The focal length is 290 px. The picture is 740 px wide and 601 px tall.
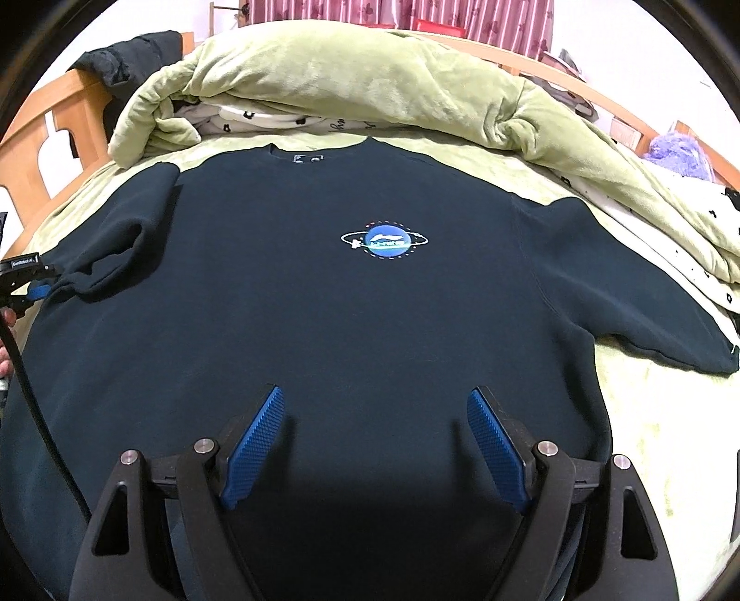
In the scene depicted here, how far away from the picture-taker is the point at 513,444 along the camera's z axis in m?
0.07

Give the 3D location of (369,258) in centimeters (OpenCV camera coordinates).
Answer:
(-0.5, -4.5, 22.3)

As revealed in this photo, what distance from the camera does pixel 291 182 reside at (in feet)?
0.99

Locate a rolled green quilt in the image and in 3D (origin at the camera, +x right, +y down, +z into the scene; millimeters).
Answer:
(370, 79), at (-9, -399, 359)

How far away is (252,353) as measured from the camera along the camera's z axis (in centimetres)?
16.4

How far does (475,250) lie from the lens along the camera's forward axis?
238 mm

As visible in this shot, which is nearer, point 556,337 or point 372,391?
point 372,391

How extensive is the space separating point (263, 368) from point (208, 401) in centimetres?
4.1

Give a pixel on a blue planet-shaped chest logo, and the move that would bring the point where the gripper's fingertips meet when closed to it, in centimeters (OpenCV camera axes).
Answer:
[384,241], offset (0.6, -10.0, 10.8)

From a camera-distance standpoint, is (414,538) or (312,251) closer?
(414,538)

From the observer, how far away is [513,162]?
431mm

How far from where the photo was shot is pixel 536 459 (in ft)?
0.21

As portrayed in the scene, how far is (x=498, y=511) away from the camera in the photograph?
11.2cm

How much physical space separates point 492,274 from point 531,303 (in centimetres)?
4.0

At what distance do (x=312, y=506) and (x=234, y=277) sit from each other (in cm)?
17.3

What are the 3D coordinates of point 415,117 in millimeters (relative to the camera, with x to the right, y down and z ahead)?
(68, -346, 407)

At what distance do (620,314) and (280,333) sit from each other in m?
0.28

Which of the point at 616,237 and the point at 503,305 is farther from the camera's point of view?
the point at 616,237

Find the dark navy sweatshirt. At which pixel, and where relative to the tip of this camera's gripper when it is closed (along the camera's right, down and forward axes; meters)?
(324, 324), offset (-0.034, -0.031, 0.053)

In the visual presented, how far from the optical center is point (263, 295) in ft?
0.64
